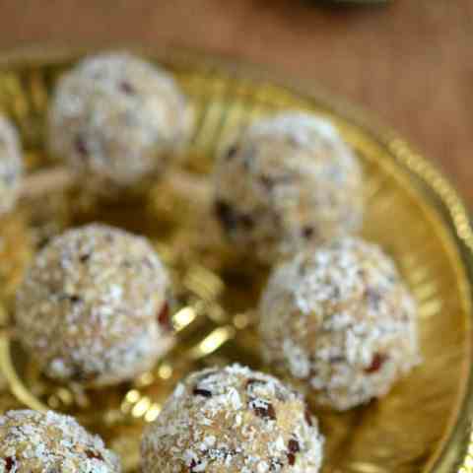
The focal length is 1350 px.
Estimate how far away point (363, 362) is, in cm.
28.0
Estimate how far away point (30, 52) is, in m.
0.35
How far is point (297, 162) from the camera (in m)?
0.30
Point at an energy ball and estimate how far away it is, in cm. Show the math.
Position in the image: (340, 322)
Endpoints: (303, 251), (377, 395)
Size in pixels = sqrt((377 - 303)^2 + (395 - 251)^2) = 162 px
Real size: about 3.4 cm
Distance from the camera = focal length * real size / size in pixels = 1350 * 3.4 / 162 = 28.3 cm
